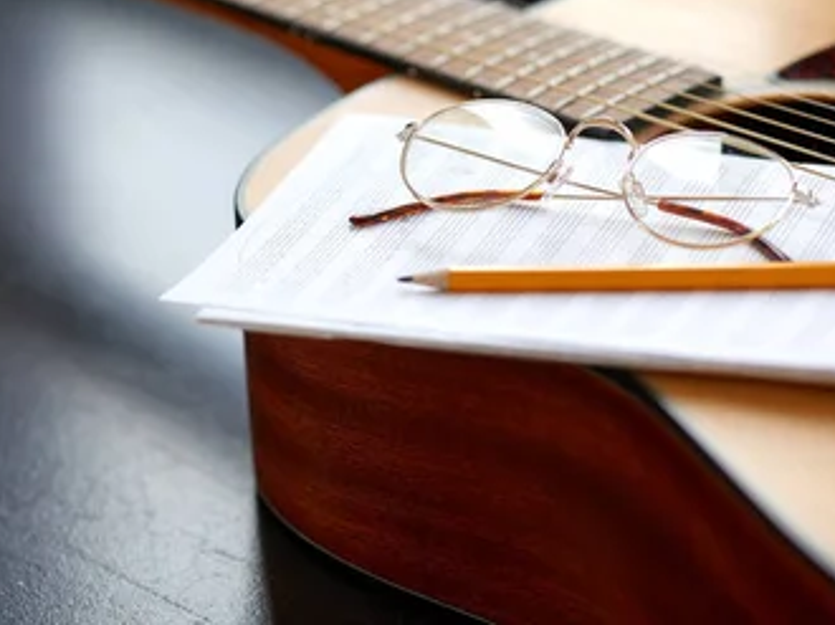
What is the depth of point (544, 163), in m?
1.163
